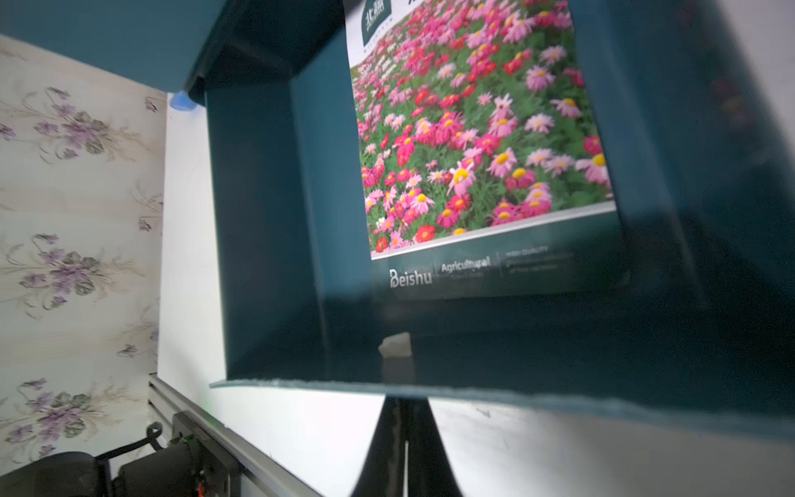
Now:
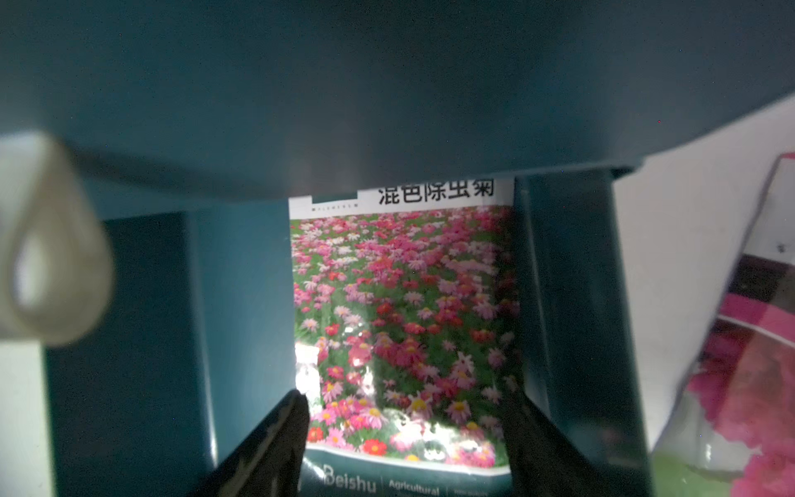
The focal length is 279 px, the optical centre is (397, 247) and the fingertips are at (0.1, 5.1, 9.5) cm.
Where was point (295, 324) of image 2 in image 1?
[360, 154]
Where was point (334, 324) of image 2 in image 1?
[385, 136]
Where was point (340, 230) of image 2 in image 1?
[382, 50]
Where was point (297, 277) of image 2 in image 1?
[359, 114]
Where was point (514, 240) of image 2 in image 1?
out of view
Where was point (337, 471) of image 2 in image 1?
[399, 272]
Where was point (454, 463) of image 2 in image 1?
[504, 222]
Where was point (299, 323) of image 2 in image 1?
[363, 151]
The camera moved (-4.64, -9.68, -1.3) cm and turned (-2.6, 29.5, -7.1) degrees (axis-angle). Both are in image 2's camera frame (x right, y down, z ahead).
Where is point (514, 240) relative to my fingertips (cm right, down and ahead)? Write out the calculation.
In image 1: out of view, so can't triangulate
Depth ≈ 12.9 cm
Right of the camera = (x - centre x) × depth / focal length = (514 - 397) × 12.9 / 279 = 5.4 cm
Down from the camera = (y - centre y) × depth / focal length = (240 - 247) × 12.9 / 279 = -0.3 cm
From the fingertips = (right, down, depth) - fingertips = (5.4, -0.3, 12.9) - (0.1, 5.1, 9.5) = (5.3, -5.4, 3.4) cm
Between the fingers? no
